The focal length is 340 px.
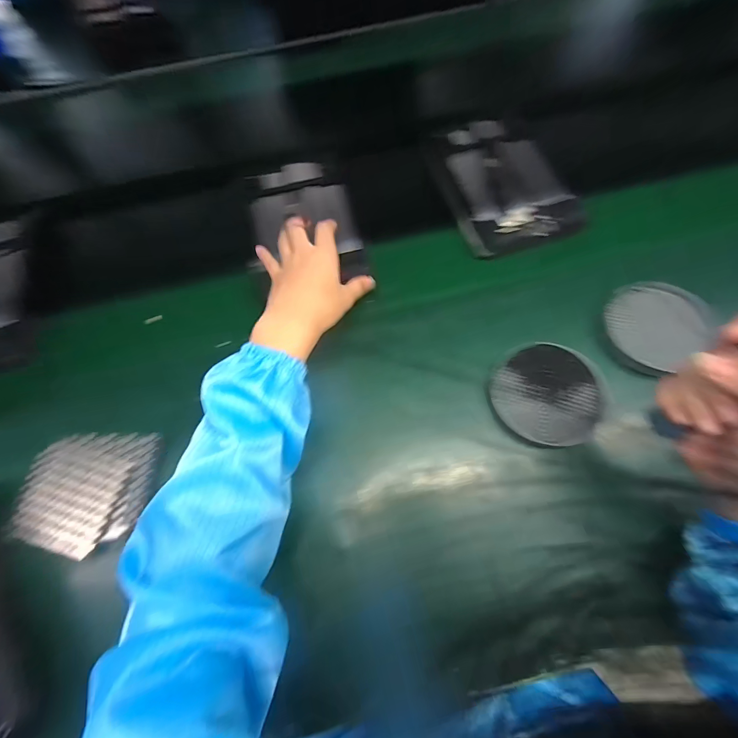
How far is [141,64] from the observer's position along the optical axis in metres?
0.735

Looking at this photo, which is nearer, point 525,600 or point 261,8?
point 525,600

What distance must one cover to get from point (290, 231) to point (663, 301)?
1.427 feet

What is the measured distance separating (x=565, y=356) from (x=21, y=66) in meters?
1.172

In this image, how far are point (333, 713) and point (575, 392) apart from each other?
1.269 ft

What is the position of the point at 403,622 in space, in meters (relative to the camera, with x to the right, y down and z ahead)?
(0.037, 0.270, 0.364)

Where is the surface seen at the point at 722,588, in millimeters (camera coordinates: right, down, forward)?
(273, 170, 265)

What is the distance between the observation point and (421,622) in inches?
14.46

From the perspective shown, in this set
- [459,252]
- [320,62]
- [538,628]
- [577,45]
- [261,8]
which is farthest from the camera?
[577,45]

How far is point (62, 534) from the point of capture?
1.180 ft

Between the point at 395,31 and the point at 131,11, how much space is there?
0.525m

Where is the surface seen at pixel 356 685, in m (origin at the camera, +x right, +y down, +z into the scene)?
(-0.012, 0.302, 0.326)

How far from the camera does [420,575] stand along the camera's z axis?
38.5cm

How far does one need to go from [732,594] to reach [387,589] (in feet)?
0.944

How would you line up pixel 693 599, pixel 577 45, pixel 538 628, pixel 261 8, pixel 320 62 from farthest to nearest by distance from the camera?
1. pixel 577 45
2. pixel 320 62
3. pixel 261 8
4. pixel 538 628
5. pixel 693 599

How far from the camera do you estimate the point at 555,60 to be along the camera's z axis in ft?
4.773

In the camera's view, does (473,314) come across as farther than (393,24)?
No

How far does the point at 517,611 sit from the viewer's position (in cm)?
37.6

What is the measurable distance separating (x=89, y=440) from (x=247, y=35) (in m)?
0.900

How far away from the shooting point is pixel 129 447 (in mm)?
389

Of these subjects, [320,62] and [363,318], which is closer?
[363,318]

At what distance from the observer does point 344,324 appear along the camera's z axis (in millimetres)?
421

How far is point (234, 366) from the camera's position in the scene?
0.931ft
